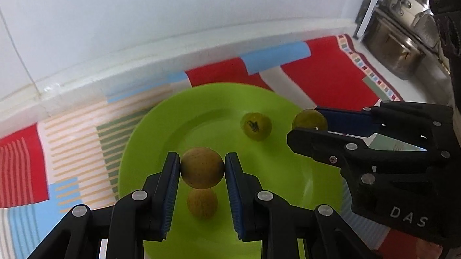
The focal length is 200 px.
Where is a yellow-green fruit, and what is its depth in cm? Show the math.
Position in the image: (201, 164)
Edges: (202, 147), (202, 189)
Span in pixels = 189 - 147 = 42 px
Actual span ≈ 2.5 cm
Distance from the camera = focal length * actual span / span in pixels = 200 * 2.5 / 42 = 11.9 cm
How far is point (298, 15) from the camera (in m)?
0.308
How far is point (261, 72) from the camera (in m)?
0.286
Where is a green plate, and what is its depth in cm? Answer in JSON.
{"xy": [203, 253], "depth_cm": 12.9}
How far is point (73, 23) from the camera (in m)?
0.161
